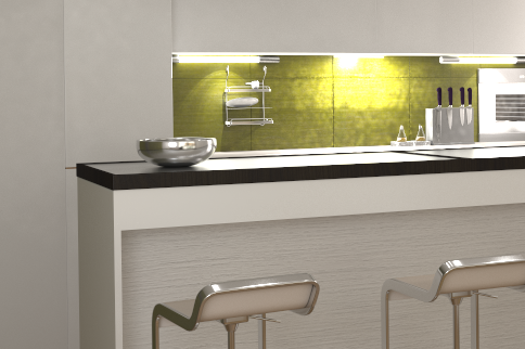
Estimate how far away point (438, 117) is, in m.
5.806
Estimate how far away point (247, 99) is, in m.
5.364
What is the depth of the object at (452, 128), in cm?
589.3
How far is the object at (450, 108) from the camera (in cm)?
584.3
